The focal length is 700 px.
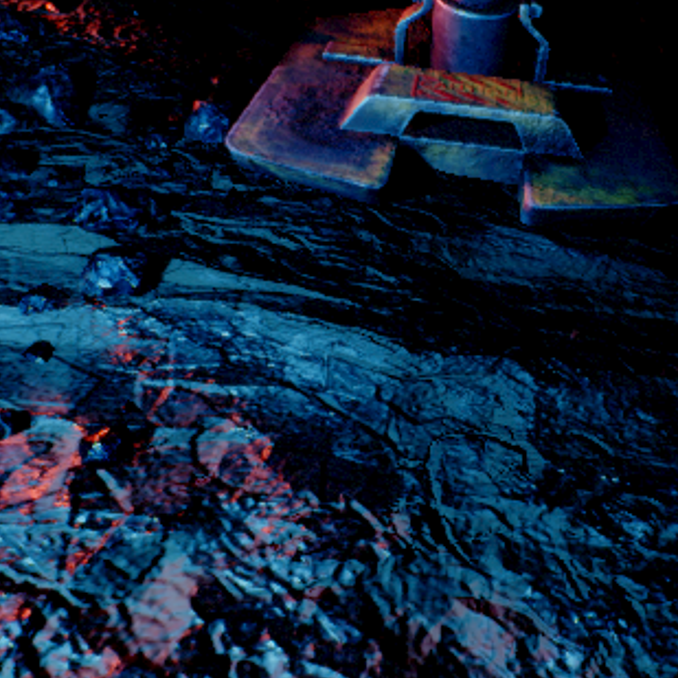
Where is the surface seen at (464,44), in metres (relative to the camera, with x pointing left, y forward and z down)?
(-0.55, 2.95, -1.29)

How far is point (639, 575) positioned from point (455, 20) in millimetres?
2370

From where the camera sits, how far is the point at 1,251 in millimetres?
2366

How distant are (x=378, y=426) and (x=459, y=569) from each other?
433mm

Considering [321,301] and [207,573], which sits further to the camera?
[321,301]

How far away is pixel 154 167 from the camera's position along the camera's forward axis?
263 centimetres

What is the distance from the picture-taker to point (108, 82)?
122 inches

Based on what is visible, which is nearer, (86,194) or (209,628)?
(209,628)

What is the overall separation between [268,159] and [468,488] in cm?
140

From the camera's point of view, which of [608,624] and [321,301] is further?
[321,301]

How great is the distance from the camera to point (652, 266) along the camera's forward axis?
7.54 ft

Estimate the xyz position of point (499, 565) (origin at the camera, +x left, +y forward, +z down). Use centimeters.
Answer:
(-36, 152, 49)

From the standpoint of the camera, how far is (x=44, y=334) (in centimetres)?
209

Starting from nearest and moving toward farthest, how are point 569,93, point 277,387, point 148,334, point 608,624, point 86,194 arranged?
point 608,624 → point 277,387 → point 148,334 → point 86,194 → point 569,93

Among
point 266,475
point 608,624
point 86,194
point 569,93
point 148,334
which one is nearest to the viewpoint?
point 608,624

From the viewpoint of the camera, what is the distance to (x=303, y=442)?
1.78 metres

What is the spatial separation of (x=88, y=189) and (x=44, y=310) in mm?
462

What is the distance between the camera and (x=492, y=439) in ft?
5.81

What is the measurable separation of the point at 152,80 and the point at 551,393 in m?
2.22

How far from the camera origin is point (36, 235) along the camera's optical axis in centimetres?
239

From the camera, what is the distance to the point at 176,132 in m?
2.84

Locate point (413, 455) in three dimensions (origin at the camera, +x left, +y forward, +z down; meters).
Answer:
(-0.20, 1.74, 0.28)

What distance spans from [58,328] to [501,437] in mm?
1241
